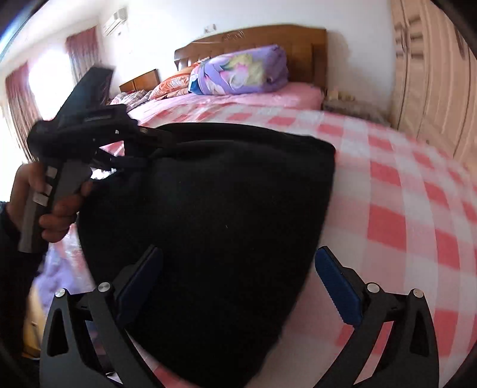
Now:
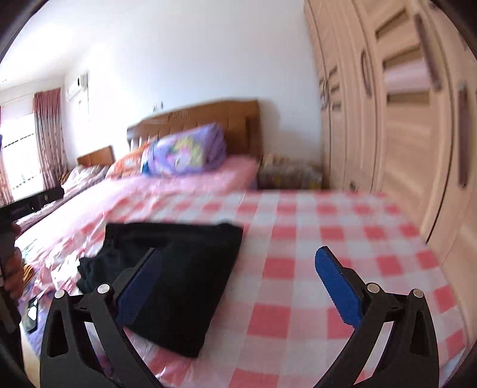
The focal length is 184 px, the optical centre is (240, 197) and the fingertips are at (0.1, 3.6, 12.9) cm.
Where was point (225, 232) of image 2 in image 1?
[314, 148]
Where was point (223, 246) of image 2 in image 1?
[313, 169]
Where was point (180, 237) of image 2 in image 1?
[240, 147]
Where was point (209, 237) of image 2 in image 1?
[288, 152]
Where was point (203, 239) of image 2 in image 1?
[279, 153]
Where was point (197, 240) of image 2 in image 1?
[269, 153]
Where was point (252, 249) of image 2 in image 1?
[349, 186]
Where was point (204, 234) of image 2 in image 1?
[279, 146]
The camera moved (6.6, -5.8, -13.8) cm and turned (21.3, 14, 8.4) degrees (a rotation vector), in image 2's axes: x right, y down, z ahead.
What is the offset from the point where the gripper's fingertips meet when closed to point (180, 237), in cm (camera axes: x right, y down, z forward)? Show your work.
Match in image 1: (240, 147)
Lens distortion: too large to triangulate
Depth by eye ≈ 36.0 cm
Right of the camera ≈ -12.3 cm
Down from the camera ≈ 8.3 cm
Offset = (right, down, depth) - fingertips = (-12.3, 8.3, 36.0) - (0.1, 3.6, 12.9) = (-12.4, 4.7, 23.1) cm
Between the fingers? no
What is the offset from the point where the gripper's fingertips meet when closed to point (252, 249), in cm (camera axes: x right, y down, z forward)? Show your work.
Match in image 1: (349, 186)
Lens distortion: too large to triangulate
Depth by eye ≈ 37.6 cm
Right of the camera ≈ 2.7 cm
Down from the camera ≈ 11.1 cm
Offset = (right, down, depth) - fingertips = (2.7, 11.1, 37.6) - (0.1, 3.6, 12.9) = (2.6, 7.5, 24.7) cm
Between the fingers? no
